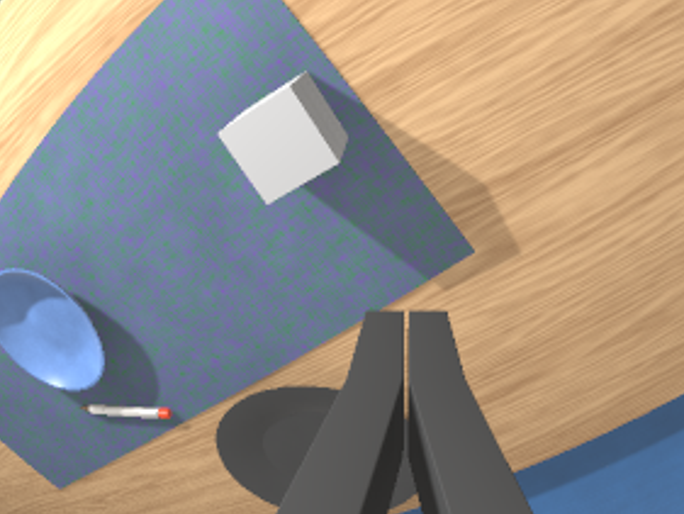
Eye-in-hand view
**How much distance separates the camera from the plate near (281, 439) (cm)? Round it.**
49 cm

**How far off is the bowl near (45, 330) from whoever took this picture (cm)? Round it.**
46 cm

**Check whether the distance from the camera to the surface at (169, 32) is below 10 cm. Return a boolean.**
false

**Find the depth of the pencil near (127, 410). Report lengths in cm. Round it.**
50 cm

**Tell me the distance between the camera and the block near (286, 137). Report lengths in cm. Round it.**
29 cm

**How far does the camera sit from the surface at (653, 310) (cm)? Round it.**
39 cm

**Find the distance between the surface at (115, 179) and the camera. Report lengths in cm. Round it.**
38 cm

